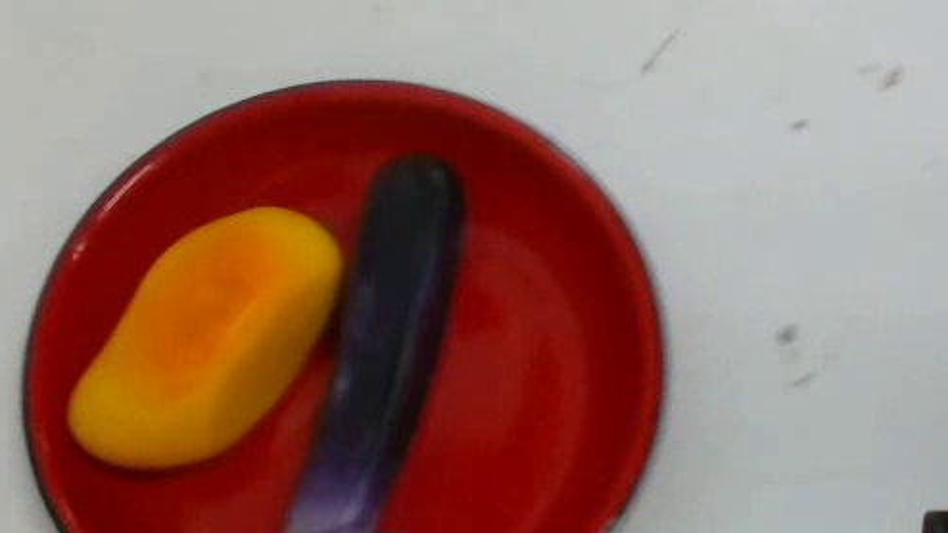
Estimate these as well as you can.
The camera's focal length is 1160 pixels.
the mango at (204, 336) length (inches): 4.5
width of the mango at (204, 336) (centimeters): 6.5
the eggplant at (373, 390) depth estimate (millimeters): 421
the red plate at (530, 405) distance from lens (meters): 0.447
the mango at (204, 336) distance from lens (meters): 0.415
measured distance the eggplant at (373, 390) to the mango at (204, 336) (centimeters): 6.3
